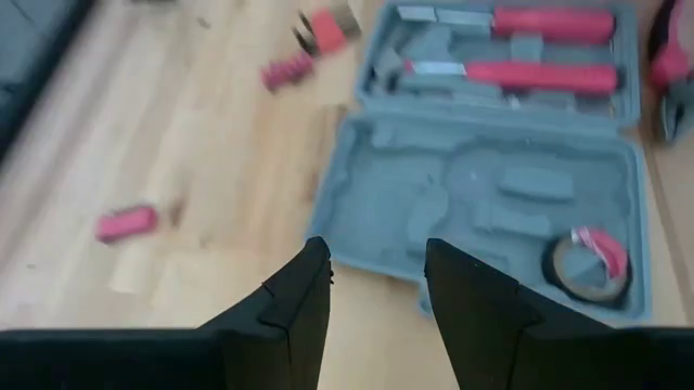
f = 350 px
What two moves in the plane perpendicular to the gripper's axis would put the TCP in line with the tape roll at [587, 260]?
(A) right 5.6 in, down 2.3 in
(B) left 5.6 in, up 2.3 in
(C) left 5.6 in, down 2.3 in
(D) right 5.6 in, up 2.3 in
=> (A)
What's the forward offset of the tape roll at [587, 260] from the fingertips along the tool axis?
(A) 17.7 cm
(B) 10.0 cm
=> (B)
